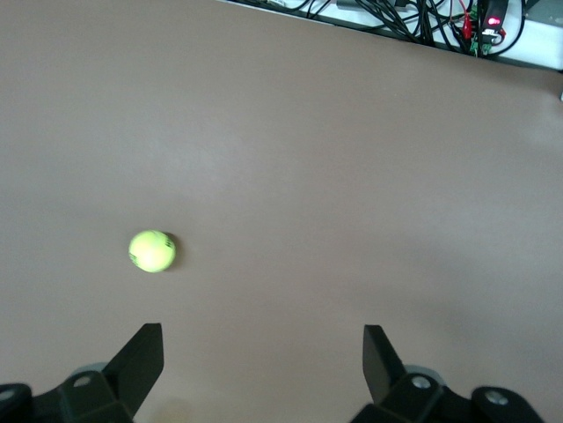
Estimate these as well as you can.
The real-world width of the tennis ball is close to 7.1cm.
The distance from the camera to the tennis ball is 54.5cm.
